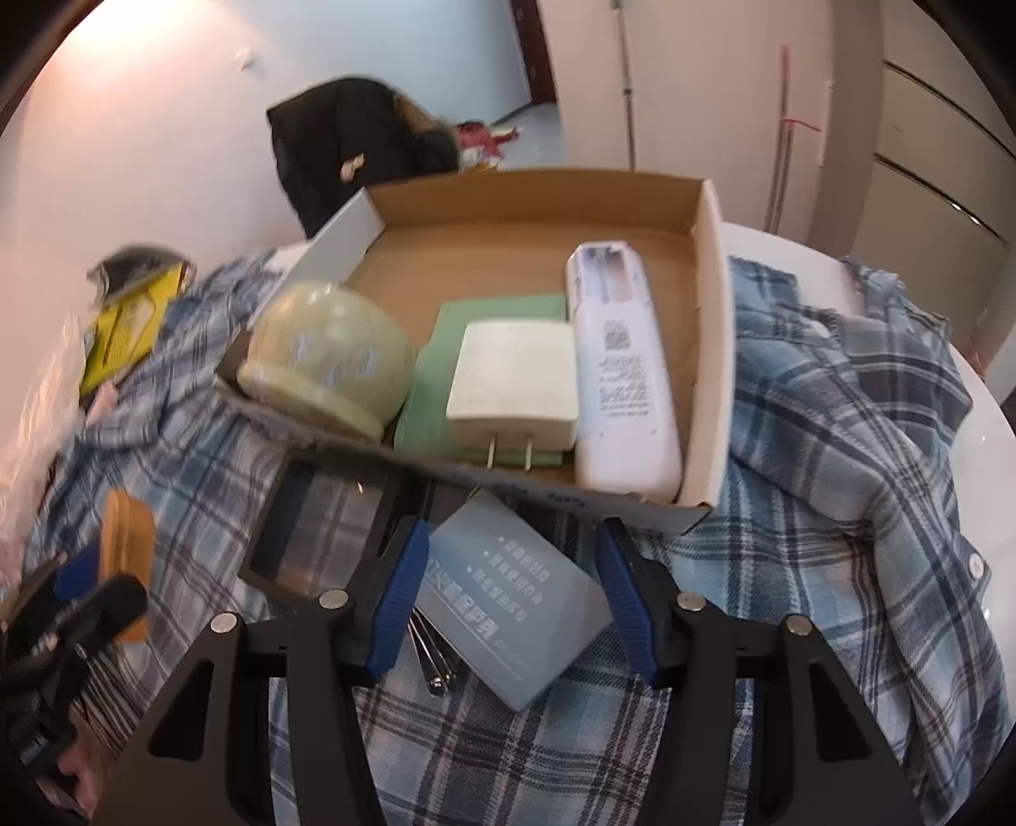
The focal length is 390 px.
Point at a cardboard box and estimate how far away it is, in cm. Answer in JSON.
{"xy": [418, 244], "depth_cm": 25.1}
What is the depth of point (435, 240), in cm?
24.8
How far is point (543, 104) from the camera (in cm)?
306.5
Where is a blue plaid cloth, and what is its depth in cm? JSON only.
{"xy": [834, 523], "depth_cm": 10.9}
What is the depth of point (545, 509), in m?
0.143
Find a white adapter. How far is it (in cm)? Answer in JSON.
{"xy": [513, 394], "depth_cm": 13.6}
